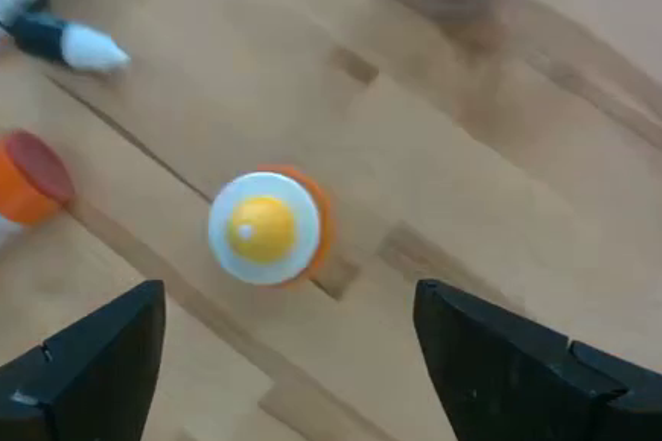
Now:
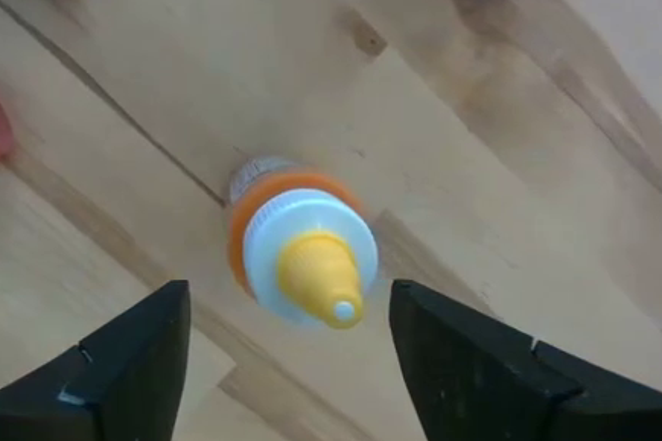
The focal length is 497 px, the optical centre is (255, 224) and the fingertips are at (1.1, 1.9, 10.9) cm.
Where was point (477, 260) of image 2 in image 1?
[504, 264]
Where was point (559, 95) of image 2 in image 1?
[561, 92]
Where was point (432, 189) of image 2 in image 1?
[444, 197]
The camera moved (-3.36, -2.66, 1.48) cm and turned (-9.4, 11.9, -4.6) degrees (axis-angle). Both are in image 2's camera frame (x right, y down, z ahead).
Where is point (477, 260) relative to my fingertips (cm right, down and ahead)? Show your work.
Same point in image 1: (504, 264)
Lens distortion: small
With the camera's turn undone = (504, 264) rotated by (9.4, -11.9, 4.6) degrees = (385, 197)
Shift in x = 385 - 477 = -92 px
Pixels from centre = 385 - 255 = 130 px
Depth = (focal length * move right - pixels from centre * move ahead) / shift = (497 * (-3.36) - 130 * 1.48) / (-92) = (-1669.92 - 192.4) / (-92) = -1862.32 / (-92) = 20.2 cm
Right of the camera = (x - centre x) * depth / focal length = (477 - 255) * 20.2 / 497 = 9.0 cm
Down from the camera = (y - centre y) * depth / focal length = (260 - 224) * 20.2 / 497 = 1.5 cm
Offset = (right, down, depth) - fingertips = (9.0, 1.5, 20.2) - (1.1, 1.9, 10.9) = (7.9, -0.4, 9.3) cm
Between the fingers? no
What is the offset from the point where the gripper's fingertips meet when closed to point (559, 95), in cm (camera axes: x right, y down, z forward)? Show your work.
Same point in image 1: (561, 92)
Lens distortion: small
With the camera's turn undone = (561, 92) rotated by (9.4, -11.9, 4.6) degrees = (456, 39)
Shift in x = 456 - 559 = -103 px
Pixels from centre = 456 - 255 = 201 px
Depth = (focal length * move right - pixels from centre * move ahead) / shift = (497 * (-3.36) - 201 * 1.48) / (-103) = (-1669.92 - 297.48) / (-103) = -1967.4 / (-103) = 19.1 cm
Right of the camera = (x - centre x) * depth / focal length = (559 - 255) * 19.1 / 497 = 11.7 cm
Down from the camera = (y - centre y) * depth / focal length = (95 - 224) * 19.1 / 497 = -5.0 cm
Offset = (right, down, depth) - fingertips = (11.7, -5.0, 19.1) - (1.1, 1.9, 10.9) = (10.6, -6.9, 8.2) cm
Between the fingers? no
